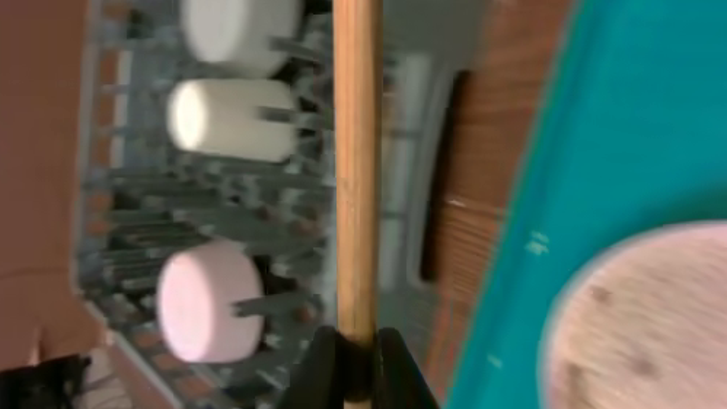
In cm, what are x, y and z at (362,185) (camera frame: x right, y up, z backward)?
(0.0, 0.3, -8.0)

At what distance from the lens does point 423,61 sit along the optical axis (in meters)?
0.290

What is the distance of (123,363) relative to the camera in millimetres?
741

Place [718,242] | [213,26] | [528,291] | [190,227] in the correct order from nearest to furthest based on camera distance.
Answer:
1. [718,242]
2. [528,291]
3. [213,26]
4. [190,227]

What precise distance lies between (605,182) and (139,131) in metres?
0.560

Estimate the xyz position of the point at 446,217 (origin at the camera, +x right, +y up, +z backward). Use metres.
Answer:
(0.060, -0.009, -0.346)

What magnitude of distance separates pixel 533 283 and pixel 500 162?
8.1cm

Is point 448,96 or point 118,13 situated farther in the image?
point 118,13

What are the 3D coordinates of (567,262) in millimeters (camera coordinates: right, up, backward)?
(123, -35, -289)

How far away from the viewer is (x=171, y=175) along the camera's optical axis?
1.909 feet

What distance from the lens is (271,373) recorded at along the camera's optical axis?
43.4cm

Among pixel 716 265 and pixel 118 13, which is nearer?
pixel 716 265

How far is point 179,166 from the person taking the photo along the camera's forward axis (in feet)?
1.869

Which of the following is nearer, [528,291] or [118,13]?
[528,291]

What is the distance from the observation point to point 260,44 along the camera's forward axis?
1.226 feet

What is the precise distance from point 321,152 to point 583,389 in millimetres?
258

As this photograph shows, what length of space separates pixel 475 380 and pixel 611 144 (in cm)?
17.9

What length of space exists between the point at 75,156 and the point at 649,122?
2.242 ft

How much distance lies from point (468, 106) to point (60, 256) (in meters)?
0.669

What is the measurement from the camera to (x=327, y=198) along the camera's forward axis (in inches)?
16.19

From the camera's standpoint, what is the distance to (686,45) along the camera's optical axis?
0.801 ft

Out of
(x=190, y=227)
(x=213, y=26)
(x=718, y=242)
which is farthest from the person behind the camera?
(x=190, y=227)

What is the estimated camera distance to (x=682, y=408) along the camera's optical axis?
24.7cm
